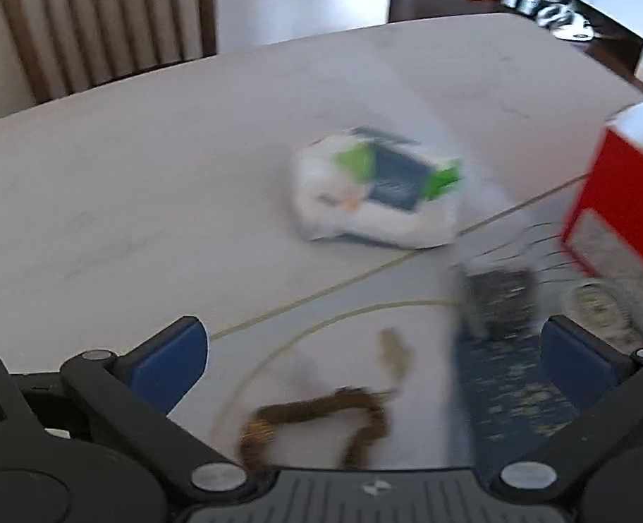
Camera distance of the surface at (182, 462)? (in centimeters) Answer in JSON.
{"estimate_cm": 6.8}
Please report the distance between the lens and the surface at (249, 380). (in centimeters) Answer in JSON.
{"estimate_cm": 29.2}
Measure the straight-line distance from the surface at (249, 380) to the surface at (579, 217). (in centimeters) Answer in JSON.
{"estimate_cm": 23.5}
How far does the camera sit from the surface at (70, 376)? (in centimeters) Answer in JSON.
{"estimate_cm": 9.3}
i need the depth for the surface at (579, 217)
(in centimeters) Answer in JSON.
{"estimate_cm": 32.2}
